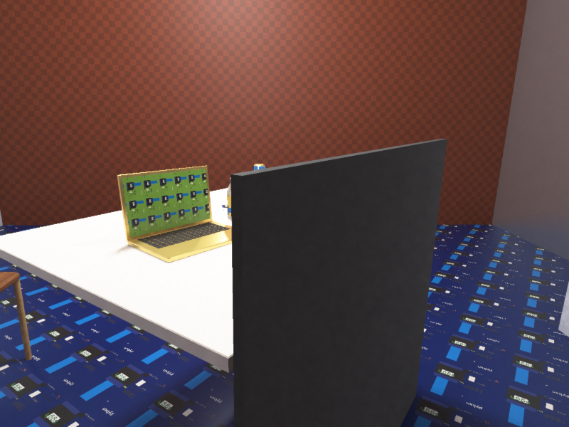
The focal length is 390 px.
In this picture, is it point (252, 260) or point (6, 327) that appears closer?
point (252, 260)

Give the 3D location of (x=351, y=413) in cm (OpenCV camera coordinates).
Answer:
(18.1, 53.7, 104.9)

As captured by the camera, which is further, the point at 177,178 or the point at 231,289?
the point at 177,178

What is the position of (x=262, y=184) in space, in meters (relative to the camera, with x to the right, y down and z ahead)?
(-0.031, -0.041, 0.558)

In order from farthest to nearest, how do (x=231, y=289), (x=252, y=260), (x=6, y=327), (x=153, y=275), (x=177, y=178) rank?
(x=6, y=327)
(x=177, y=178)
(x=153, y=275)
(x=231, y=289)
(x=252, y=260)

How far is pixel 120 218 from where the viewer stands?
1.405 meters

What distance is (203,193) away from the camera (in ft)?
4.319

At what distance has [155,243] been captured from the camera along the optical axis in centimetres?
110.4

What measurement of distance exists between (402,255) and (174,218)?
726mm

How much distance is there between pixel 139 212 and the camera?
45.14 inches

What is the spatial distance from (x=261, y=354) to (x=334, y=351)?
0.307m

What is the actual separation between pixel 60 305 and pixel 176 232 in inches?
69.82

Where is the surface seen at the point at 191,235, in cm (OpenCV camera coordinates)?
(-28.1, 6.8, 118.0)

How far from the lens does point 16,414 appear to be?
1.605 m

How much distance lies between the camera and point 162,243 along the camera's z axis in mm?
1105

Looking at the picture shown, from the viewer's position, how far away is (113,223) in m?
1.334

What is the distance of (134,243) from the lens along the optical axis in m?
1.103

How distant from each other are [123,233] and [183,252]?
0.310 m

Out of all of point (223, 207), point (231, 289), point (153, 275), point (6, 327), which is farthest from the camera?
point (6, 327)

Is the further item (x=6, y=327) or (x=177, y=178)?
(x=6, y=327)

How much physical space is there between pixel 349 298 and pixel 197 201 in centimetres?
63.8

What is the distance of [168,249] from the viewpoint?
106.3 centimetres

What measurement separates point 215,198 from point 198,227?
50.8 centimetres
